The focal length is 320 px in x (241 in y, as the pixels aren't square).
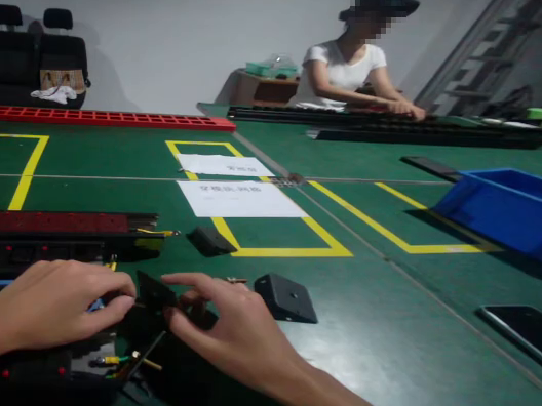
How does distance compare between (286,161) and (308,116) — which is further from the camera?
(308,116)

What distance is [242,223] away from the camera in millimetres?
584

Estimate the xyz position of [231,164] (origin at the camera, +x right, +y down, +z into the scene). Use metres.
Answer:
(-0.086, -0.118, 0.799)

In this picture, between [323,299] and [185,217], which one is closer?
[323,299]

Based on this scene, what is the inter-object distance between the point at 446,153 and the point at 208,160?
2.882 ft

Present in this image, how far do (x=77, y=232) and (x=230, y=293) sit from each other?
203mm

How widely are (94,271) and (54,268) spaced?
0.121 ft

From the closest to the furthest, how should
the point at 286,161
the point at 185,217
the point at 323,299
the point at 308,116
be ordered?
the point at 323,299, the point at 185,217, the point at 286,161, the point at 308,116

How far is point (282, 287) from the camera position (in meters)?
0.455

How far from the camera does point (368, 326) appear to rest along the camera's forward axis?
476 millimetres

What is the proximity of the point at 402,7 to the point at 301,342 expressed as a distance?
1664 millimetres

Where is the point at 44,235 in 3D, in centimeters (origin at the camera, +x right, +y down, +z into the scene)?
(-26.1, 6.1, 33.3)

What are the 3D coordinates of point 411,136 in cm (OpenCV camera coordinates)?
(44.2, -31.2, 138.5)

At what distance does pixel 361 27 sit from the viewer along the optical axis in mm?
1507

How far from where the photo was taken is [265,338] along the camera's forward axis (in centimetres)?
30.8

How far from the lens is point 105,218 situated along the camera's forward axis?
0.397 m

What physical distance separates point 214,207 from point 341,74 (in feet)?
4.764

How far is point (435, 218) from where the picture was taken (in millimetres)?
842

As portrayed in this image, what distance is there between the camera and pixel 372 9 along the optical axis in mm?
1487

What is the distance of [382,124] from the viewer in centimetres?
137.9

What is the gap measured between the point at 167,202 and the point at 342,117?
3.209 ft

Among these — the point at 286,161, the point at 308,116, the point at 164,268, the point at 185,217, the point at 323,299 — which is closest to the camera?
the point at 164,268
